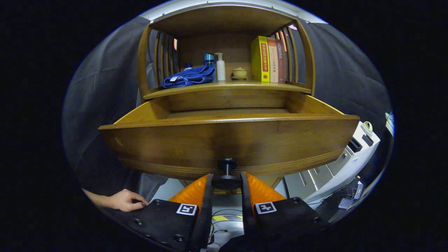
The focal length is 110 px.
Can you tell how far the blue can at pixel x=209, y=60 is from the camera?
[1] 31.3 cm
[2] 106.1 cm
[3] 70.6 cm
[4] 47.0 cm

[4]

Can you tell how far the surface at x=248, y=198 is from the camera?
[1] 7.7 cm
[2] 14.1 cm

[1]

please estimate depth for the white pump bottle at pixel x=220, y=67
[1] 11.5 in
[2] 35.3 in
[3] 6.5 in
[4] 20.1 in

[4]

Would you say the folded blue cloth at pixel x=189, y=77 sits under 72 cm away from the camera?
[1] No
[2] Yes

[2]

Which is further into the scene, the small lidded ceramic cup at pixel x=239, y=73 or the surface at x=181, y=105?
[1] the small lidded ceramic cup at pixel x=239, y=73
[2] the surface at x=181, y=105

[1]

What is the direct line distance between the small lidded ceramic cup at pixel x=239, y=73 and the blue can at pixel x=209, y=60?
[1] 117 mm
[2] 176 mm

[2]

